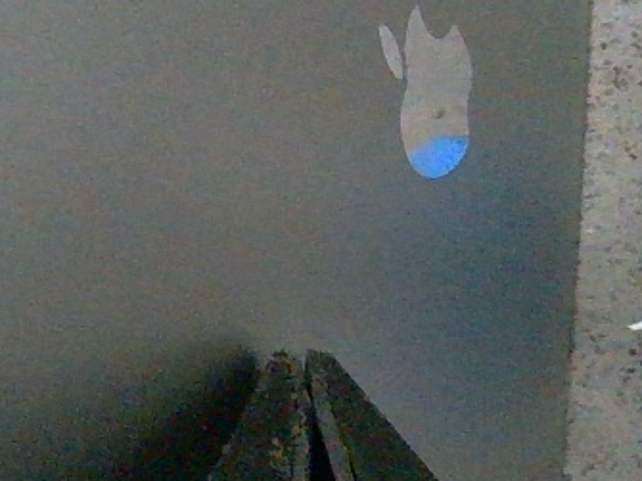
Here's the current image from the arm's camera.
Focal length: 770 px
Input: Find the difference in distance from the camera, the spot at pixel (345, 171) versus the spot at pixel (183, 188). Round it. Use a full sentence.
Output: The distance from the camera to the spot at pixel (345, 171) exceeds that to the spot at pixel (183, 188) by 1 inch.
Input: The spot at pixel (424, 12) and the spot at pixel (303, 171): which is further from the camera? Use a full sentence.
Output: Between the spot at pixel (424, 12) and the spot at pixel (303, 171), the object deeper in the scene is the spot at pixel (424, 12).
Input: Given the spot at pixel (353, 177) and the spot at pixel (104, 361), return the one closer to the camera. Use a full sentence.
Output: Of the spot at pixel (353, 177) and the spot at pixel (104, 361), nearest the camera position is the spot at pixel (104, 361).
